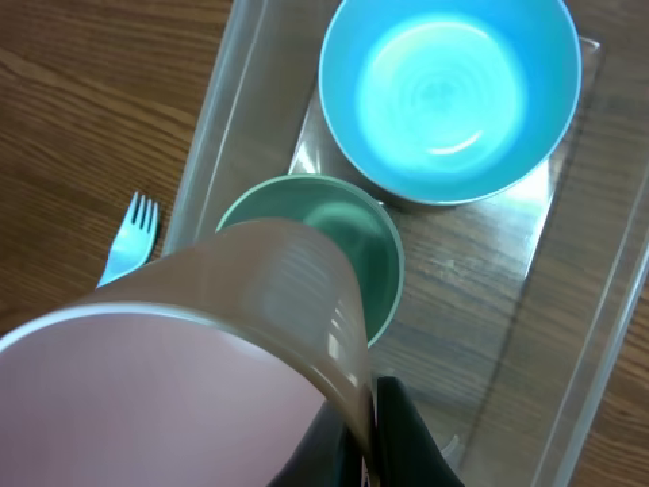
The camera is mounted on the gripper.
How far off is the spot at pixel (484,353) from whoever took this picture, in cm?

26.4 centimetres

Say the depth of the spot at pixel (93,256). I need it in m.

0.309 metres

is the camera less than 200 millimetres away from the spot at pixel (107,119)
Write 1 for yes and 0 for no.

0

